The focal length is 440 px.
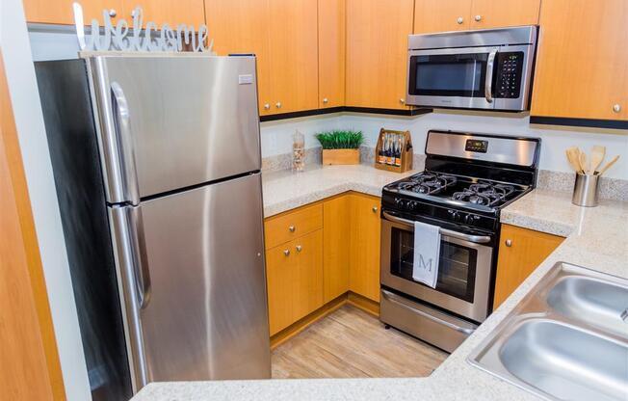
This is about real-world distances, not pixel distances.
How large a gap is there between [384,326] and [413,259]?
0.59 m

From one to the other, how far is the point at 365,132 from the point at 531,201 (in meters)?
1.37

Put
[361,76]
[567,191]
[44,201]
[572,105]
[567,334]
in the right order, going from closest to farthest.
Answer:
[567,334] < [44,201] < [572,105] < [567,191] < [361,76]

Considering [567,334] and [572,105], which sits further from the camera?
[572,105]

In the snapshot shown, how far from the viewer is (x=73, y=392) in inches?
76.3

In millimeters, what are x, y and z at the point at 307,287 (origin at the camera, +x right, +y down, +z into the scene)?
(-39, 538, 2732)

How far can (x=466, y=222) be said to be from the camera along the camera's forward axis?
7.43ft

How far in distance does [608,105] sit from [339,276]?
176 centimetres

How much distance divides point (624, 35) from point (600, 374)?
1.46 m

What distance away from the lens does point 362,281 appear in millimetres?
2939

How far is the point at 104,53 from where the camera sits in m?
1.52

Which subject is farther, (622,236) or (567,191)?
(567,191)

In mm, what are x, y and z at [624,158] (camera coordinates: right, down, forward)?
(1581, -213, 2252)

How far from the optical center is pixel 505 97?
226 cm

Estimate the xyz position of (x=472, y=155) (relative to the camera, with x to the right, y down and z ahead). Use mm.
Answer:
(987, -279, 2756)

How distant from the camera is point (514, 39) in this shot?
215 centimetres

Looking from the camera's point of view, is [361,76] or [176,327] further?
[361,76]

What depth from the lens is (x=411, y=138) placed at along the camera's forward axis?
3.08 m

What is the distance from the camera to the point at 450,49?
7.86ft

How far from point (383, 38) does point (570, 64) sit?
1.09m

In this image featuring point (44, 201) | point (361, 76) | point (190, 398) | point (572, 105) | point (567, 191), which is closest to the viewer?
point (190, 398)

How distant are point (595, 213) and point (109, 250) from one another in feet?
7.09

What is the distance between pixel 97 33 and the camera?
5.17 ft
